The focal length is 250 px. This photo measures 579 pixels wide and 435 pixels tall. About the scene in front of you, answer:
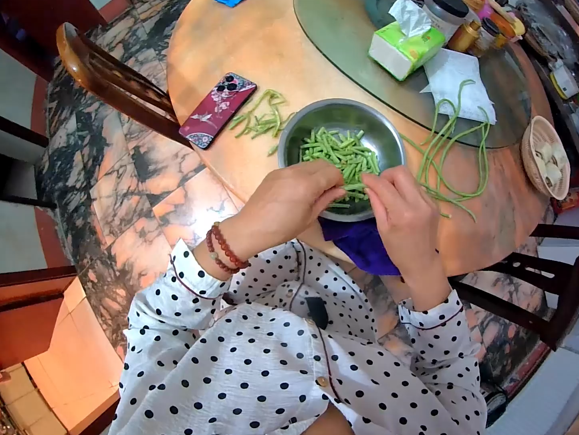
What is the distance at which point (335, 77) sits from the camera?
0.437m

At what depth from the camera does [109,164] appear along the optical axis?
3.837ft

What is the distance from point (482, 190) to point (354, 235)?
32.3 centimetres

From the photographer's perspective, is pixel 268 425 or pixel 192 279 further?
pixel 192 279

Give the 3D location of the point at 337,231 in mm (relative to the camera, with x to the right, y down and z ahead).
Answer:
(78, 23, 394)

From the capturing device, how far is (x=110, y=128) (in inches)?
47.29

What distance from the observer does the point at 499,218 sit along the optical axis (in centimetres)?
41.6

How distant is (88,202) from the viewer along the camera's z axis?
1.147m

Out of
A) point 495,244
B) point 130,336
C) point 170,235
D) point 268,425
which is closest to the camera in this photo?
point 268,425

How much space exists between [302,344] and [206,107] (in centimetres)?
43.7

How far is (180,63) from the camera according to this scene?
429 millimetres

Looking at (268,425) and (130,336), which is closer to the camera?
(268,425)

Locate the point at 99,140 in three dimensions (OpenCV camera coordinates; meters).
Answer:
(-1.238, -0.510, 1.193)

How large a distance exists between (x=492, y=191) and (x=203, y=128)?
2.073 ft

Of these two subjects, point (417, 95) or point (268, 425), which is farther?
point (417, 95)

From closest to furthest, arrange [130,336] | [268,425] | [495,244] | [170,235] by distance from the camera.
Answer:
1. [268,425]
2. [130,336]
3. [495,244]
4. [170,235]

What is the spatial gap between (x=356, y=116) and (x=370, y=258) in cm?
27.3

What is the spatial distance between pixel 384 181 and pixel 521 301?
183.6 centimetres

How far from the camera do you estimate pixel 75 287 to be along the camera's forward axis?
111.1cm

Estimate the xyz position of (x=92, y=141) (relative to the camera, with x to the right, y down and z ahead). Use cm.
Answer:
(-131.2, -51.1, 118.3)

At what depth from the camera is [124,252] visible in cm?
113.0

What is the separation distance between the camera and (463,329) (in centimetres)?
26.5

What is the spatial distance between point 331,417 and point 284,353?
10.3cm
